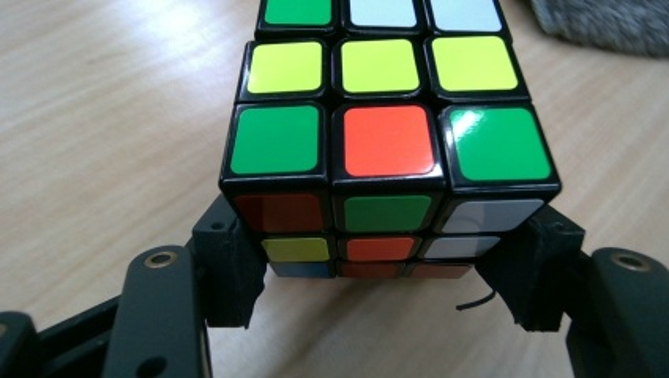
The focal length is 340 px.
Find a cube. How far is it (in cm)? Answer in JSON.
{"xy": [272, 183], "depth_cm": 5.7}
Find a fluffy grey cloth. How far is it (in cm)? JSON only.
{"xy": [620, 25], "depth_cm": 15.8}
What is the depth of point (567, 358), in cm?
10.1
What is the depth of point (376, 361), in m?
0.103
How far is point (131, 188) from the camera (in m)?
0.135
